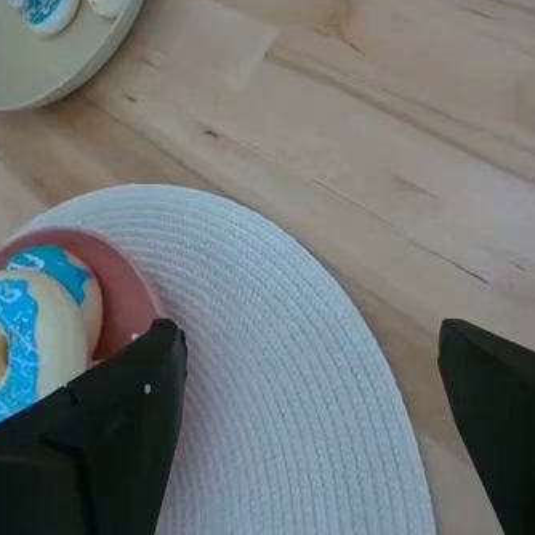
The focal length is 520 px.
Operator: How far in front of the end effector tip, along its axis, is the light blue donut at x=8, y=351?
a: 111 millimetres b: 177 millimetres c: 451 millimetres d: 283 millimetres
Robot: a
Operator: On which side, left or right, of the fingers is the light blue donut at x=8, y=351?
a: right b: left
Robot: b
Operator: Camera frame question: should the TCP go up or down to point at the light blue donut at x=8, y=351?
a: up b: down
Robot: b
